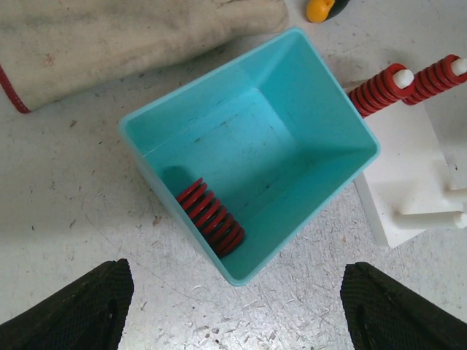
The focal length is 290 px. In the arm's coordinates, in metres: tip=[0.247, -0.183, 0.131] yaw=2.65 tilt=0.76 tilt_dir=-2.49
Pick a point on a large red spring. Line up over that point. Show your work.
Large red spring: pixel (222, 232)
Where the gripper would land: (179, 260)
Offset right in the picture ~ 0.024 m
Offset up in the picture ~ 0.019 m
Picture right, in the arm's axes = (cos(yaw), sin(yaw)) = (cos(2.65), sin(2.65)) = (-0.882, 0.472)
Picture up, in the arm's axes = (-sin(yaw), cos(yaw)) = (-0.472, -0.882)
Move = offset right * picture right + offset up * picture up = 0.024 * (-0.882, 0.472) + 0.019 * (-0.472, -0.882) = (-0.030, -0.005) m
Target = tip + move = (0.247, -0.183) + (-0.030, -0.005) = (0.217, -0.188) m
Distance to move = sqrt((-0.030)**2 + (-0.005)**2) = 0.030 m
Already lined up (within 0.02 m)? 0.030 >= 0.02, so no
